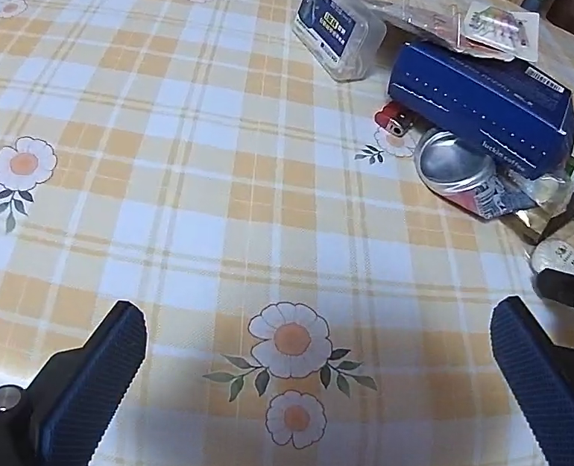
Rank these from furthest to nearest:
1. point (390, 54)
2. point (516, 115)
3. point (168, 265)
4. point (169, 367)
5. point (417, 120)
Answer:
point (390, 54), point (417, 120), point (516, 115), point (168, 265), point (169, 367)

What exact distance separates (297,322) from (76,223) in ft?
0.39

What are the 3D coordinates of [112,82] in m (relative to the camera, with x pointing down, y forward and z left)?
(-0.096, 0.275, 0.117)

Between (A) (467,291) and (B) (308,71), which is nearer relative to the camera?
(A) (467,291)

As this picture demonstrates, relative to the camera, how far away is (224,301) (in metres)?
0.21

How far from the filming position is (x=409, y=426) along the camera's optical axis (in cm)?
20.0

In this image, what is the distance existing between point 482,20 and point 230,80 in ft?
0.71

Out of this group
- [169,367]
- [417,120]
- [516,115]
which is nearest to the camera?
[169,367]

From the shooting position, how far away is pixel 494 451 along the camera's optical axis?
20.2 cm

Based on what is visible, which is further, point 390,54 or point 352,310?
point 390,54

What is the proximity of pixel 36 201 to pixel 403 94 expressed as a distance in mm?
234

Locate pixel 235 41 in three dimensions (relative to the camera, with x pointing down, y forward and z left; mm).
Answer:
(-146, 330, 41)

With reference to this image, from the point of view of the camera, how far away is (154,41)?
0.31 meters

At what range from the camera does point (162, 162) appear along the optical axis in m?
0.25

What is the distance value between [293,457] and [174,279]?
99mm

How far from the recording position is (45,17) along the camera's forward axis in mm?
297

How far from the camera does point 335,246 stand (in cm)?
24.7

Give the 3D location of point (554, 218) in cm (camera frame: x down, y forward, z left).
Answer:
(-0.6, 30.2, -19.9)

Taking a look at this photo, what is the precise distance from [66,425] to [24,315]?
13.3 cm

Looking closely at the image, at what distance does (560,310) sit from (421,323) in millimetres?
110

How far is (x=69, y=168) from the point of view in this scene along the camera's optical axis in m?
0.23

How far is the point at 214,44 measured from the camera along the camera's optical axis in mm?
322

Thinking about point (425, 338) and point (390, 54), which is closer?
point (425, 338)
